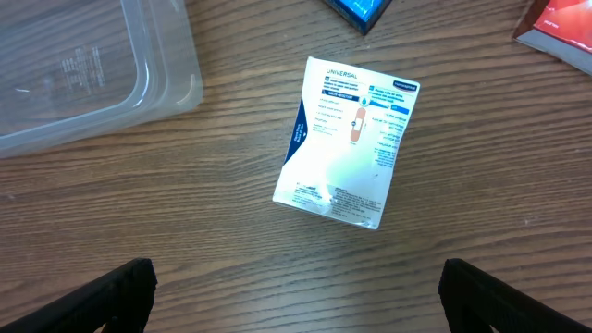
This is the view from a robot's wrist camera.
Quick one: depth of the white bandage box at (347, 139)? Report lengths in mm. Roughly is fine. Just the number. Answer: 210
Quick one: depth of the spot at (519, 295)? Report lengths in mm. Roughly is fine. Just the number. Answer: 67
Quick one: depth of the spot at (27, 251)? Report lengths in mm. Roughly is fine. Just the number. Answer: 307
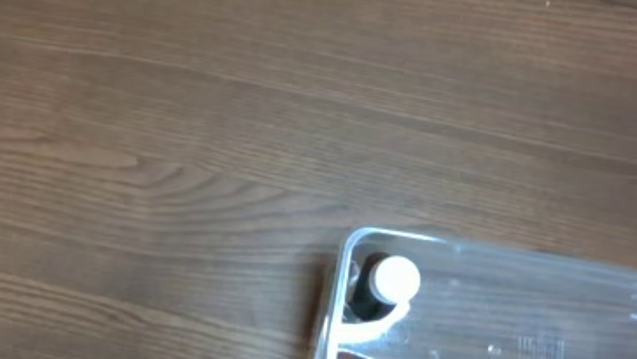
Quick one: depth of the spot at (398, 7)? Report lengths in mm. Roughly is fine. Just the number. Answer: 566
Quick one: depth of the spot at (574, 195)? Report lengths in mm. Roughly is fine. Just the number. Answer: 549
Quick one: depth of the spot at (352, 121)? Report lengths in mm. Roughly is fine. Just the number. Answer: 526
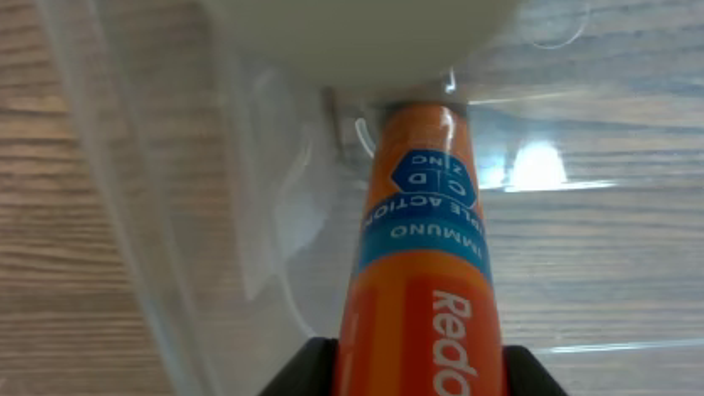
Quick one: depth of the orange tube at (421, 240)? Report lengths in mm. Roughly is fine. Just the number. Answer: 97
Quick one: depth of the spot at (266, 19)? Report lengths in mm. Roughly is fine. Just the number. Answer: 149
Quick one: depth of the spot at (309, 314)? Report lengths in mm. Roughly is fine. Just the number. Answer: 206
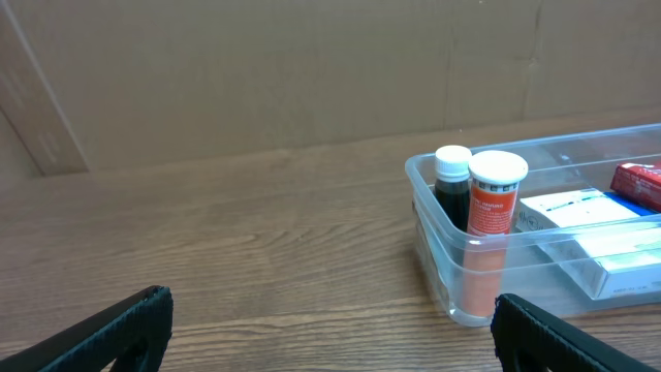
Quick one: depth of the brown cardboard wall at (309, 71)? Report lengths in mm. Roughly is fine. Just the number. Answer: 564
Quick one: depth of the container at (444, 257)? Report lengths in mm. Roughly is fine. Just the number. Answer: 238
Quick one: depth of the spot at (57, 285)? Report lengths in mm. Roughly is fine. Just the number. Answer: 361
